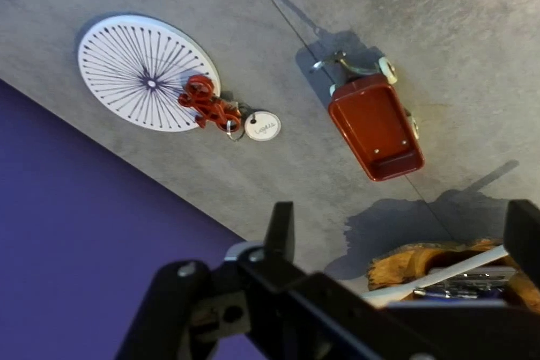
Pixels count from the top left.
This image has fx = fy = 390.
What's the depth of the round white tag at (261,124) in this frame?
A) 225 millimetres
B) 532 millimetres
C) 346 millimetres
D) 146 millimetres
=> C
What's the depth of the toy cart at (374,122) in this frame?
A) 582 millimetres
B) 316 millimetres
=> B
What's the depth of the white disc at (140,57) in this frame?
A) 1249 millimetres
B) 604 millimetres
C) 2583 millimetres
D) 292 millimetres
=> D
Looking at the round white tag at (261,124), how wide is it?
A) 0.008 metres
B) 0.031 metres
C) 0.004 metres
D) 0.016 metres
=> B
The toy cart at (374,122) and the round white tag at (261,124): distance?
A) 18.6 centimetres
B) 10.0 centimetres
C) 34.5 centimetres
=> B
